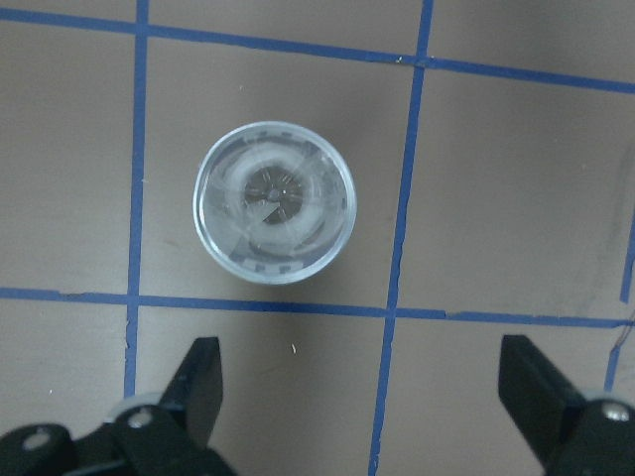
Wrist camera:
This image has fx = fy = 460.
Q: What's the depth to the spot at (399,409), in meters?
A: 0.461
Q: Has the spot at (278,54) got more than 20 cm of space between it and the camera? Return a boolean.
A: True
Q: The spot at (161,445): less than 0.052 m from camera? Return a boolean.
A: False
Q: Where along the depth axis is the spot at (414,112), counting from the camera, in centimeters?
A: 42.5
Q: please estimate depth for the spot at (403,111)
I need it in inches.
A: 16.7
